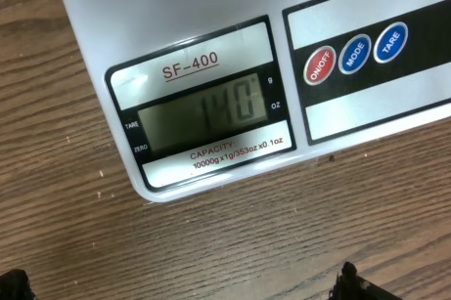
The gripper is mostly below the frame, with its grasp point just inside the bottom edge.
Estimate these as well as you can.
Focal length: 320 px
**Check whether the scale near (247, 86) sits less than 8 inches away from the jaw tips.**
yes

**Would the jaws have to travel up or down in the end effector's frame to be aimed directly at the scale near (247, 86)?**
up

